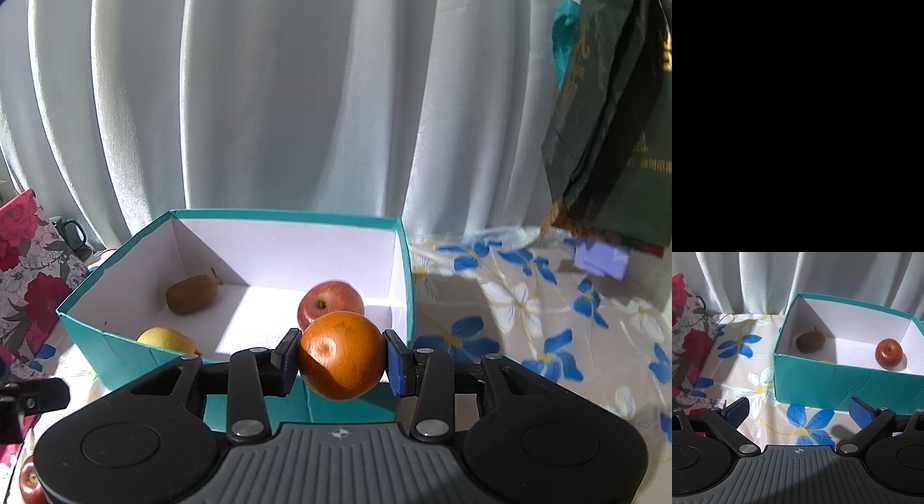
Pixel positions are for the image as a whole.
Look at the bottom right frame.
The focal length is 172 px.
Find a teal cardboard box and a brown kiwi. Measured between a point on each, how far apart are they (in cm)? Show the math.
Teal cardboard box: at (844, 387), depth ≈ 22.8 cm
Brown kiwi: at (810, 342), depth ≈ 35.9 cm
Difference in the image plane ≈ 8.2 cm
Depth difference = 35.9 - 22.8 = 13.1 cm
Distance = sqrt(difference in the image plane^2 + depth difference^2) = sqrt(8.2^2 + 13.1^2) = 15.5 cm
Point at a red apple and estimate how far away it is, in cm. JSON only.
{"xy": [889, 353], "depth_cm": 32.3}
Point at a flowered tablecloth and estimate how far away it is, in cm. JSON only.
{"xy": [756, 353], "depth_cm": 36.5}
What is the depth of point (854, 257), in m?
0.389
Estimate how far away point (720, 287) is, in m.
0.414
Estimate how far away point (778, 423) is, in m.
0.255
